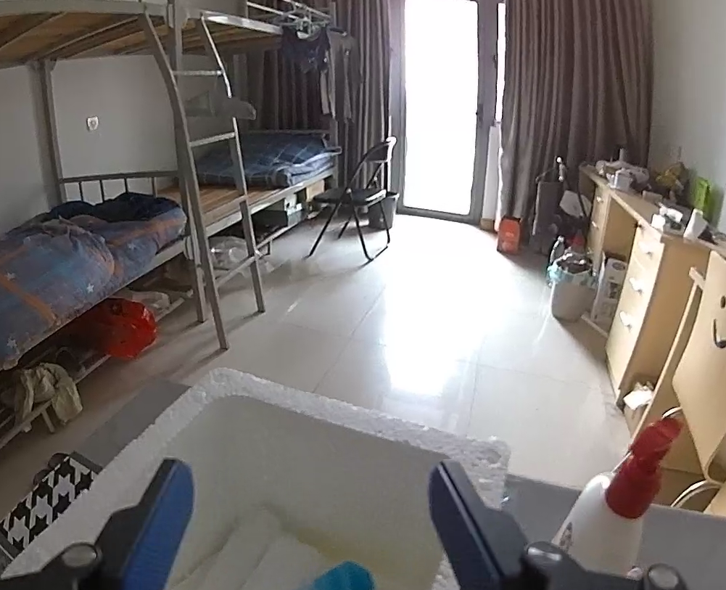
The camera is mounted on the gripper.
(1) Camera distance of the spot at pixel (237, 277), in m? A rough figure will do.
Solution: 2.5 m.
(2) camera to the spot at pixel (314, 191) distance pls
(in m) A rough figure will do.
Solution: 3.3 m.
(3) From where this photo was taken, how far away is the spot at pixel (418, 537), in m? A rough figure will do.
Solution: 0.2 m.
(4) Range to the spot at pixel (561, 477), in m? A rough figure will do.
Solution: 1.3 m.
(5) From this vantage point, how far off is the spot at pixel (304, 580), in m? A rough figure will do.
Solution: 0.2 m.
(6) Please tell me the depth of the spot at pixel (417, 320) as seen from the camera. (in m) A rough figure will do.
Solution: 2.2 m.
